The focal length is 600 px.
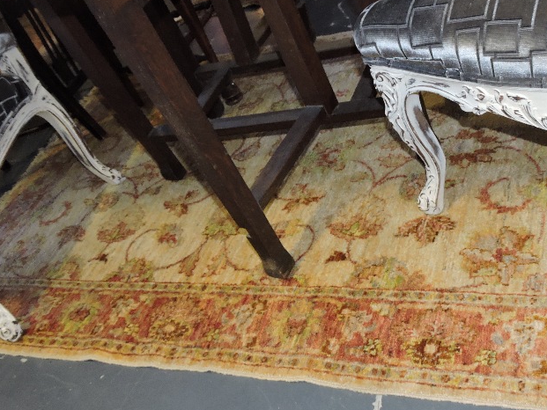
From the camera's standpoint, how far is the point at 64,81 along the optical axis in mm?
2623

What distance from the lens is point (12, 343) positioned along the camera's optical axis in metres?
1.65

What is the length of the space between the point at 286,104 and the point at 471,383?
1223mm

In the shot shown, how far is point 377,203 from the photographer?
1.53 metres

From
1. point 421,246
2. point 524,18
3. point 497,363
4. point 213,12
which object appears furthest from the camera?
point 213,12

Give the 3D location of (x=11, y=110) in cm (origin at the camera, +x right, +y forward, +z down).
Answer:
(-70, 169, -25)

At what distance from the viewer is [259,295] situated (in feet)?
4.75

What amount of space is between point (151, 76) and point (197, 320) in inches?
24.2

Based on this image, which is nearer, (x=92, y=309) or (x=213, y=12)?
(x=92, y=309)

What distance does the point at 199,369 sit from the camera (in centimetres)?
136

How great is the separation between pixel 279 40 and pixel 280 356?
2.61ft

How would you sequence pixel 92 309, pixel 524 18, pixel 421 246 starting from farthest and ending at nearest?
pixel 92 309 → pixel 421 246 → pixel 524 18

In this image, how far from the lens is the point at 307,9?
2.59 m

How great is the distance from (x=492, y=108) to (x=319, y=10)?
1.67 m

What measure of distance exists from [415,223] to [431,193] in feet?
0.28

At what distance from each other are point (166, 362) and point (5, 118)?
2.61ft

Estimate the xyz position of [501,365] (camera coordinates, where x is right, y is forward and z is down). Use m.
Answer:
(0.43, 1.09, 0.30)

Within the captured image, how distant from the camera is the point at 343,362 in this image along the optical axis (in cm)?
123

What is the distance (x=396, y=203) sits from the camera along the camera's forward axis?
1.50 m

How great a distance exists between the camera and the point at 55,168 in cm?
230

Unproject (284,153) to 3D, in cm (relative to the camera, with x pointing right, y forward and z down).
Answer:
(3, 157, -13)

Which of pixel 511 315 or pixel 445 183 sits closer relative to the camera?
pixel 511 315
